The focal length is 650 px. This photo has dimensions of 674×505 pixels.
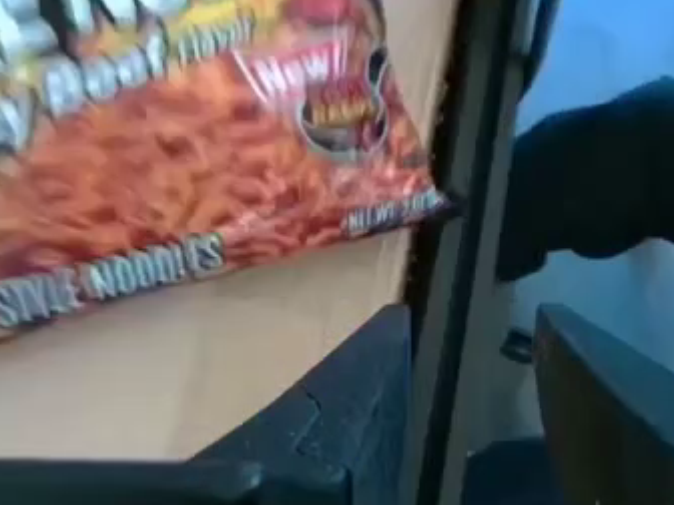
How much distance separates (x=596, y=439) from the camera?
0.077 meters

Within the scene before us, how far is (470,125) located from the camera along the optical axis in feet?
0.676

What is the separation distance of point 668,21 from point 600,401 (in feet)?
4.412

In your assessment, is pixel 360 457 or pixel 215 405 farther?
pixel 215 405

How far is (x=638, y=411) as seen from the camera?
2.62 inches

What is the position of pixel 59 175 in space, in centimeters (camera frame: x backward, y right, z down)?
(-13.9, -5.6, -1.6)

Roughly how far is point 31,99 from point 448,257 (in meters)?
0.120

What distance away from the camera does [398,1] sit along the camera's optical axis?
0.674 ft

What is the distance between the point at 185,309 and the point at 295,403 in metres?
0.109

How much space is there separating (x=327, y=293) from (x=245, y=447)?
0.126m

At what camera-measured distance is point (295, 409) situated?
7.1cm

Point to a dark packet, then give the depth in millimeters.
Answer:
(111, 107), 139 millimeters

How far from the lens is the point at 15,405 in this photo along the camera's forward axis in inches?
6.32

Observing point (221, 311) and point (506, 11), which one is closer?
point (221, 311)

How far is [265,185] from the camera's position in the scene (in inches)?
6.23

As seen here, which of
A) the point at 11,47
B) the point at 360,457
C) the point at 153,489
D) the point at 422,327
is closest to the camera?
the point at 153,489

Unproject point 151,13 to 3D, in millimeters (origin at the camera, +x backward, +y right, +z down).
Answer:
(-136, -38, -50)

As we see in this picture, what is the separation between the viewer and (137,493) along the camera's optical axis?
3.8 cm
